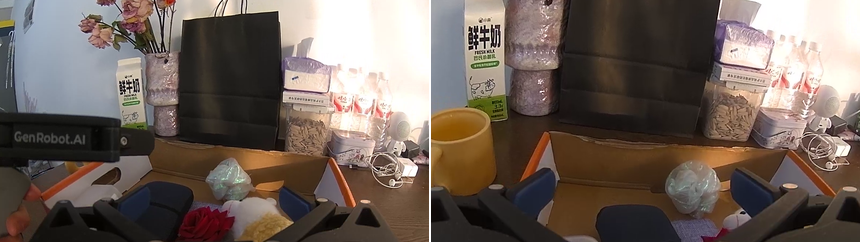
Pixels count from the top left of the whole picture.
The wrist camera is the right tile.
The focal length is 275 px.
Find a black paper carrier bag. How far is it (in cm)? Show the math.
Position in the image: (642, 40)
Opposite edges: (570, 7), (715, 28)
Span in the image = √((715 − 570)² + (28 − 7)²) = 147 px
True span ≈ 24.9 cm
Distance = focal length × true span ÷ span in the image = 275 × 24.9 ÷ 147 = 46.6 cm
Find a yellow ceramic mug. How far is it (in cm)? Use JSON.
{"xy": [457, 151], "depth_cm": 24.4}
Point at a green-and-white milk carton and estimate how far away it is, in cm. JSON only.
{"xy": [484, 55], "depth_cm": 39.9}
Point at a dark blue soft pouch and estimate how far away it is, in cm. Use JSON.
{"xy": [634, 222], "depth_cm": 23.5}
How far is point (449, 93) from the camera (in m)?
0.589
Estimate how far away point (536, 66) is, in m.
0.453
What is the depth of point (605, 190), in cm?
32.9
